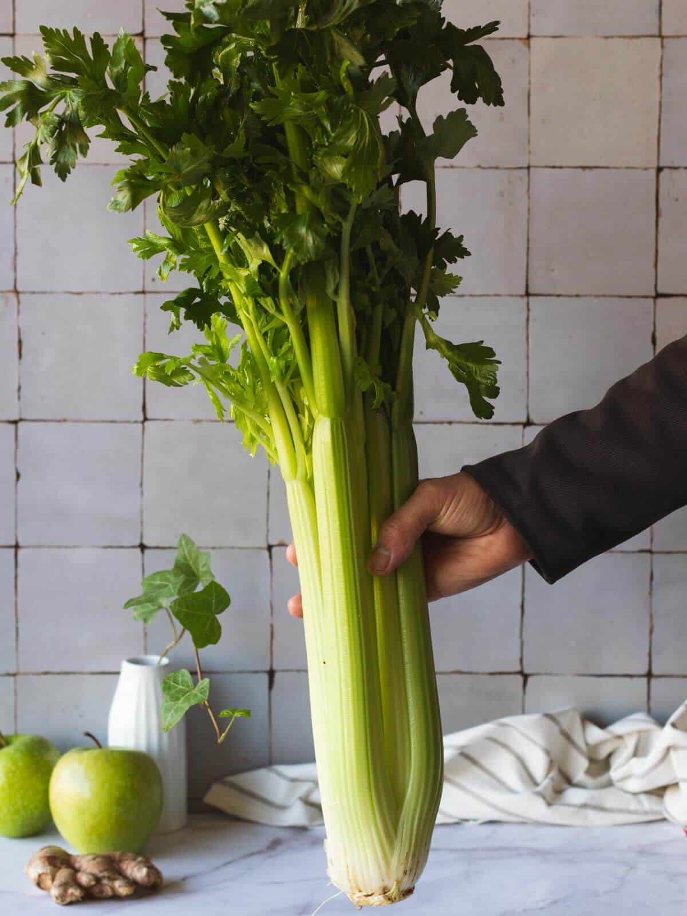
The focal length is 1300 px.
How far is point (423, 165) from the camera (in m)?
0.73
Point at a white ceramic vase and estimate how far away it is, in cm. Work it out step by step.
Position in the image: (149, 734)
Endpoints: (127, 659), (178, 829)
Apparent span = √((178 − 127)² + (829 − 659)²) = 177 px
Real span ≈ 13.8 cm
Depth = focal length × real span / apparent span = 1300 × 13.8 / 177 = 101.4 cm
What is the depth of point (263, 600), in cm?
106.4
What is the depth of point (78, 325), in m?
1.05
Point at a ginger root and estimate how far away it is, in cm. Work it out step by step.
Position in the image: (90, 874)
Endpoints: (24, 870), (161, 876)
Apparent span = √((161 − 24)² + (876 − 870)²) = 137 px
Real span ≈ 9.5 cm
Depth = focal length × real span / apparent span = 1300 × 9.5 / 137 = 90.1 cm
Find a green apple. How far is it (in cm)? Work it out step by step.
Position in the image: (106, 799)
Endpoints: (50, 786), (160, 810)
Apparent span = √((160 − 50)² + (810 − 786)²) = 113 px
Real span ≈ 8.1 cm
Depth = focal length × real span / apparent span = 1300 × 8.1 / 113 = 93.2 cm
